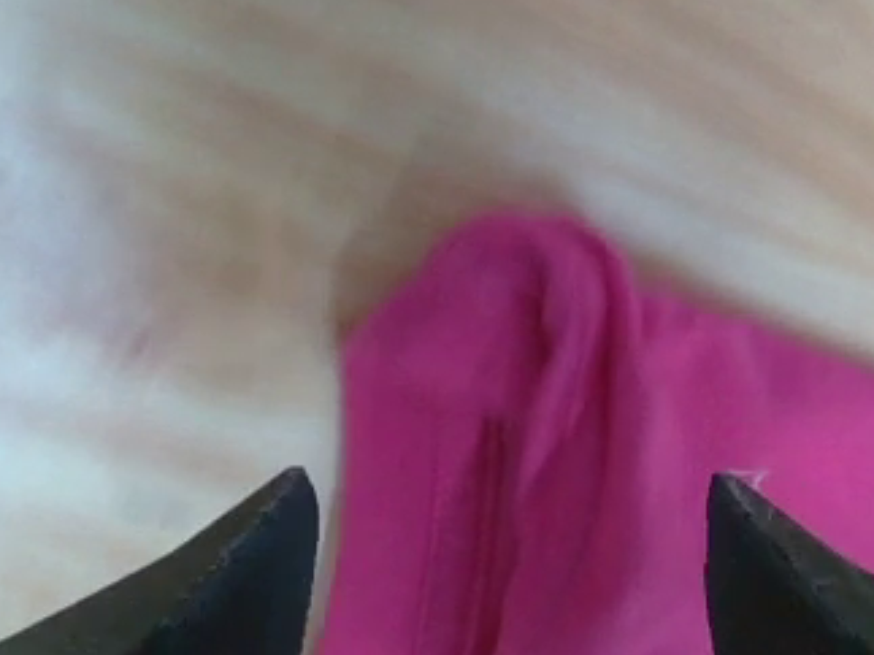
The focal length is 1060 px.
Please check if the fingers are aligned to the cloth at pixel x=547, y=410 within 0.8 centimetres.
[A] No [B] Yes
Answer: A
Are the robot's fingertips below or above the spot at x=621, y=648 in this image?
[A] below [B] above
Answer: B
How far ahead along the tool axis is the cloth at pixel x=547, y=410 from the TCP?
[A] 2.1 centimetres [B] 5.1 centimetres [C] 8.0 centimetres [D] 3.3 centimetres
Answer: D
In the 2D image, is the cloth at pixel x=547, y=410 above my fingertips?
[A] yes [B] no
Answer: A
